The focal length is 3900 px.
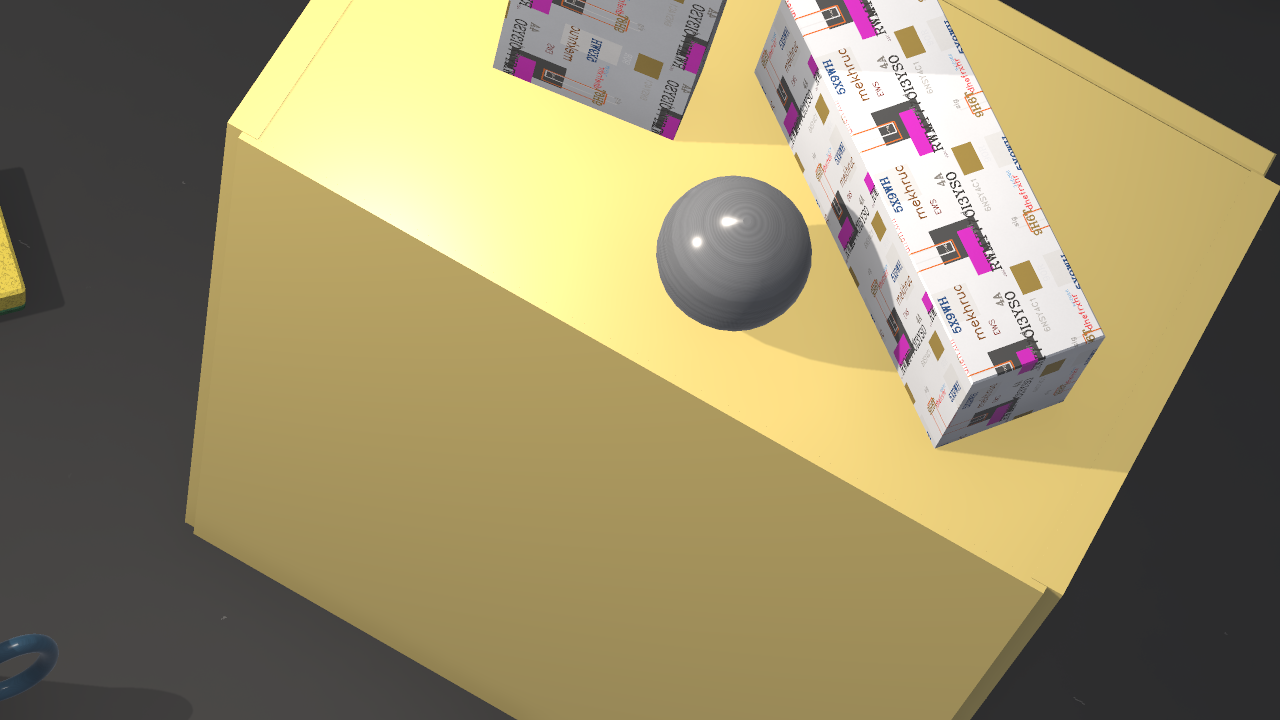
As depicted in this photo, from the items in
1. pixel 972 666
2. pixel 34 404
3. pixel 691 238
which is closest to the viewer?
pixel 691 238

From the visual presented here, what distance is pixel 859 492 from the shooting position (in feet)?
5.50

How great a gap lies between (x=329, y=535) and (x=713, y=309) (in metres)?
0.46

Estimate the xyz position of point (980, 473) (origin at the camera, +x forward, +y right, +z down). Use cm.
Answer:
(168.5, 14.7, 4.9)

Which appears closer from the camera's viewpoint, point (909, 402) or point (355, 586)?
point (909, 402)

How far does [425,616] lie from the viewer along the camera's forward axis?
2081 millimetres

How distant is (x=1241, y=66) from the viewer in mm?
2369

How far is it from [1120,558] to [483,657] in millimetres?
390

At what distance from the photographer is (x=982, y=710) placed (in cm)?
218.6

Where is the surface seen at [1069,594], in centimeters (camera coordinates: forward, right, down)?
(222.1, 24.4, 13.3)

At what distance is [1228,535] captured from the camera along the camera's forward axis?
2.25 metres

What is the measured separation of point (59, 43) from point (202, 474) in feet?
1.07

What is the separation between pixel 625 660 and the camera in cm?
198.6

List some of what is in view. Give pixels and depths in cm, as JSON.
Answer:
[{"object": "ball", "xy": [734, 253], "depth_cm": 163.8}]

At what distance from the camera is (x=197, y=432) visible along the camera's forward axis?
2034mm

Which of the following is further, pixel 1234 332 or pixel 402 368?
pixel 1234 332

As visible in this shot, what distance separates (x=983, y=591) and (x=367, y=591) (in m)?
0.50

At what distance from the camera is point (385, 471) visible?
1936 millimetres
